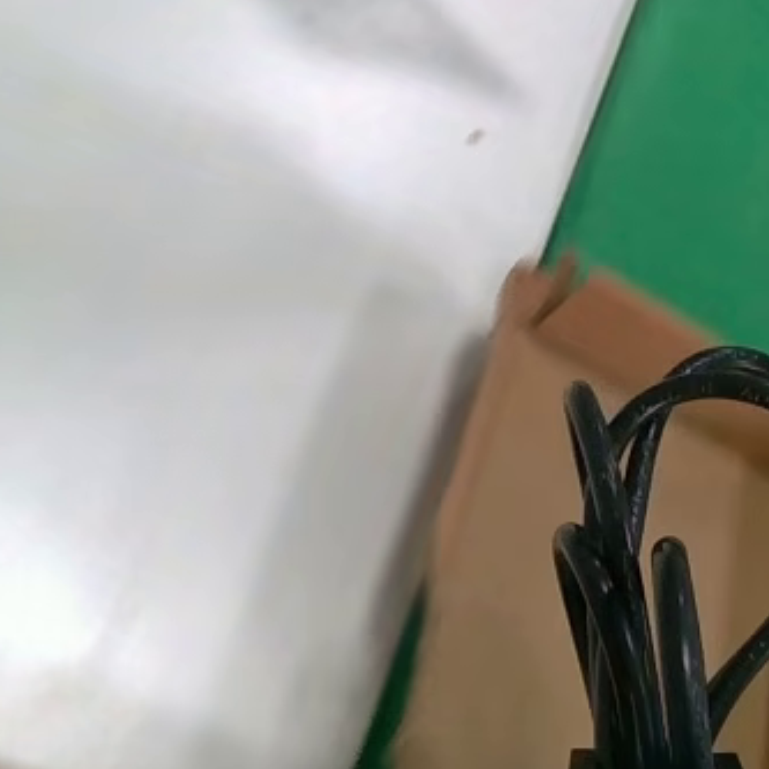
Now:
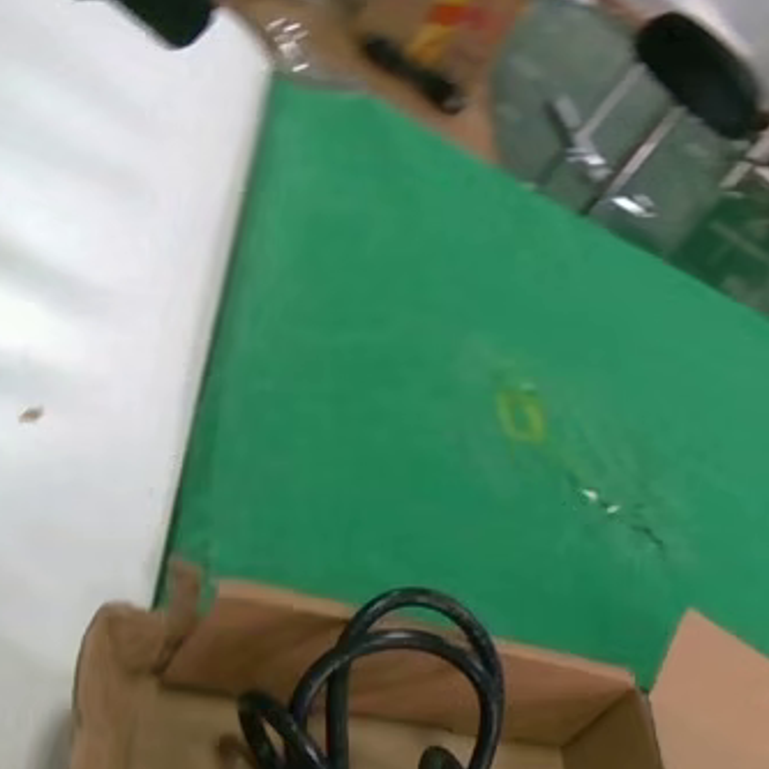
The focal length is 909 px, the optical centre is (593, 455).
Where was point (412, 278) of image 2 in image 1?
[757, 94]
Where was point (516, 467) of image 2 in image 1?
out of view
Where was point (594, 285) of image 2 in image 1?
out of view
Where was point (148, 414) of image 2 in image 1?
[546, 156]
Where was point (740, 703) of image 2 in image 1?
out of view
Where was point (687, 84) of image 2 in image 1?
out of view
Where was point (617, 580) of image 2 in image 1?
out of view
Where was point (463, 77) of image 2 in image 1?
out of view
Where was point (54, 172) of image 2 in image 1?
out of view
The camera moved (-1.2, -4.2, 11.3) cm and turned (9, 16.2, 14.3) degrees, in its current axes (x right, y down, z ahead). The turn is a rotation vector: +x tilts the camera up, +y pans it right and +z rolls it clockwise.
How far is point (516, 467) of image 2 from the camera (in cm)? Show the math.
Same point in image 1: out of view, so can't triangulate
Estimated depth: about 50.4 cm
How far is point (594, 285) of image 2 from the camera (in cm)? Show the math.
Same point in image 1: out of view, so can't triangulate
Estimated depth: about 71.9 cm
